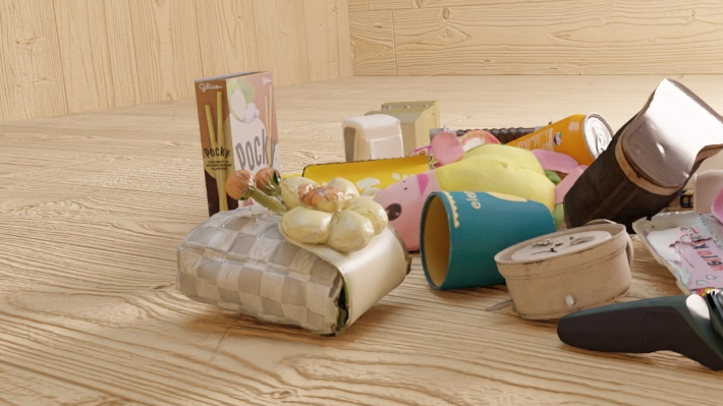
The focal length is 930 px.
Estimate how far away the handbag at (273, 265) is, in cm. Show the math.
Opposite edges: (191, 230), (376, 303)
Physical size ≈ 15.8 cm
Apparent size = √((376 − 191)² + (303 − 230)²) = 199 px
Distance from the camera = focal length × physical size ÷ apparent size = 930 × 15.8 ÷ 199 = 73.8 cm
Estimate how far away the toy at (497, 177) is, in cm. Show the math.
Opposite edges: (388, 217), (584, 165)
Physical size ≈ 20.8 cm
Apparent size = √((584 − 388)² + (217 − 165)²) = 203 px
Distance from the camera = focal length × physical size ÷ apparent size = 930 × 20.8 ÷ 203 = 95.3 cm
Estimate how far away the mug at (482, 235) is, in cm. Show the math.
Opposite edges: (420, 229), (556, 229)
Physical size ≈ 12.1 cm
Apparent size = 556 − 420 = 136 px
Distance from the camera = focal length × physical size ÷ apparent size = 930 × 12.1 ÷ 136 = 82.7 cm
